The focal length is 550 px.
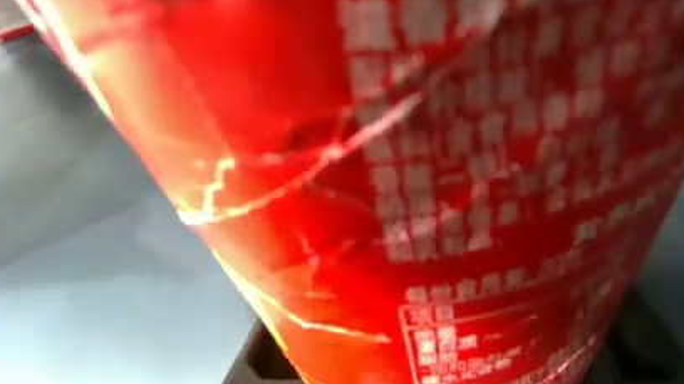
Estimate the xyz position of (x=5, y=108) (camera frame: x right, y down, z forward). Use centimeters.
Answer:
(-16.2, -4.0, 29.0)

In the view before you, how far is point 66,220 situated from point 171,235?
0.05 meters

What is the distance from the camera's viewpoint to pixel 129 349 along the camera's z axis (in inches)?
8.14

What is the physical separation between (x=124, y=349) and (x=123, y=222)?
0.188 ft

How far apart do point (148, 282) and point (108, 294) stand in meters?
0.02

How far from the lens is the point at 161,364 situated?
202 mm

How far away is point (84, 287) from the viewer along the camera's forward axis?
0.23 metres

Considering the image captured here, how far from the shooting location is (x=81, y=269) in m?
0.23

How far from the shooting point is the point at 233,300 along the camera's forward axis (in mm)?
211

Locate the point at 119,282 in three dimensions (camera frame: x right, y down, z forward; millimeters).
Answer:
(-86, 36, 224)

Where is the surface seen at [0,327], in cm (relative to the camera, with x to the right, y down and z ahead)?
(-12.9, 5.2, 22.2)

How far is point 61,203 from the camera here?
251mm

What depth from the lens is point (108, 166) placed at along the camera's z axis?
0.852 ft

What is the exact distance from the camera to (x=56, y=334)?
0.22m

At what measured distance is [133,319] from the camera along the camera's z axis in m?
0.21
